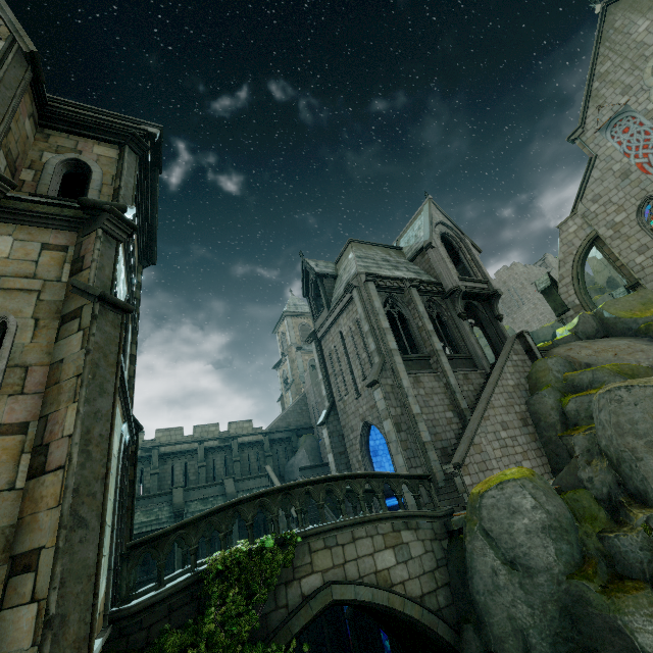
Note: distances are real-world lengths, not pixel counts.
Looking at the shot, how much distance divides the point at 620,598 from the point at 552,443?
8480 mm

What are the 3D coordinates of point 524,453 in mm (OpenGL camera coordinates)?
(8533, -5462, -14039)

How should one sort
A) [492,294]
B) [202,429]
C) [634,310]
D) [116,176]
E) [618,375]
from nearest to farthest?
[116,176] < [618,375] < [634,310] < [492,294] < [202,429]

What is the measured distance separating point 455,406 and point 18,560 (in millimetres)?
16722

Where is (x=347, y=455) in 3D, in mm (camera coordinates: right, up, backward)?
(1308, -8073, -20422)

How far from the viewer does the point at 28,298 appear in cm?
586

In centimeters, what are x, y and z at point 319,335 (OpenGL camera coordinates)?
(-49, -64, -2422)

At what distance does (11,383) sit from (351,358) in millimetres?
16684

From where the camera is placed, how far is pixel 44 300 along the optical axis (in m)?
5.95

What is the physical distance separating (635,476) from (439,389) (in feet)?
30.4

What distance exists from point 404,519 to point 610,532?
4984 mm

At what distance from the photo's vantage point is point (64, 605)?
375 centimetres

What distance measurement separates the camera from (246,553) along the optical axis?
758 centimetres

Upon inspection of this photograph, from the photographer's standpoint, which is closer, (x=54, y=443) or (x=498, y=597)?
(x=54, y=443)

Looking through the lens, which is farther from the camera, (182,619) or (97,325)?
(182,619)

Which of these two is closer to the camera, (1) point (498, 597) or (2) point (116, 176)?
(1) point (498, 597)

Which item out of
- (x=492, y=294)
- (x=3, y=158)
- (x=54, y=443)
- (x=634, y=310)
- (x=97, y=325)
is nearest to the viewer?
(x=54, y=443)

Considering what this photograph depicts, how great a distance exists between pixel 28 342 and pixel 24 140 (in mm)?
7134

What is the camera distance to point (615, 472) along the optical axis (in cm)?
895

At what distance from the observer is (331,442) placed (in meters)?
20.4

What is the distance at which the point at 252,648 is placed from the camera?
6664 millimetres

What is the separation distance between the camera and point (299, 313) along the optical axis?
4628 centimetres

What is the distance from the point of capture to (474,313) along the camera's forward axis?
24.0 metres
